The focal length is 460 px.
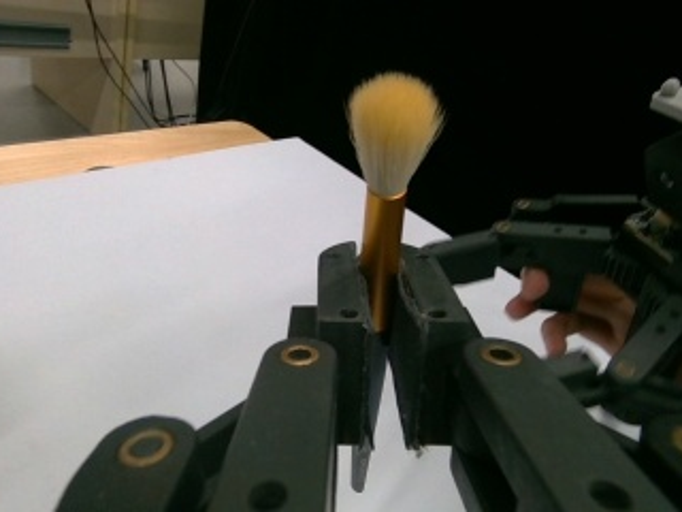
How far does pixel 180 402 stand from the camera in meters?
0.254

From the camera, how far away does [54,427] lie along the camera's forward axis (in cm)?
22.1

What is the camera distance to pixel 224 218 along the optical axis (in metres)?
0.411

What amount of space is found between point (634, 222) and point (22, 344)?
12.39 inches

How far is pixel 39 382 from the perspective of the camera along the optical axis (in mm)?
236

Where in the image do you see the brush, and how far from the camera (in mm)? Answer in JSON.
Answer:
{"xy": [382, 227], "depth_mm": 93}

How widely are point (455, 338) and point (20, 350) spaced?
26.1 cm

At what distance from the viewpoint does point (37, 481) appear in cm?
20.1

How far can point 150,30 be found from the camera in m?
1.485

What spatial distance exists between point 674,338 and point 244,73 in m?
1.425

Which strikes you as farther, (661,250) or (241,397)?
(241,397)

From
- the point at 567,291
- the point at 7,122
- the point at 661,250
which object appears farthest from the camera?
the point at 7,122

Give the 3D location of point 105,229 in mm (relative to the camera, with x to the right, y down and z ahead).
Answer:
(-181, -21, 348)

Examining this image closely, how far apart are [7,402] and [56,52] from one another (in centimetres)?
143.1

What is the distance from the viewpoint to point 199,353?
28.5cm

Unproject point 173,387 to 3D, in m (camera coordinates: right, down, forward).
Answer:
(-0.096, 0.075, 0.261)

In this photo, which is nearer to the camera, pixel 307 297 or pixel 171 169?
pixel 307 297

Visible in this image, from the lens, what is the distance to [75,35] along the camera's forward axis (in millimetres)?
1319
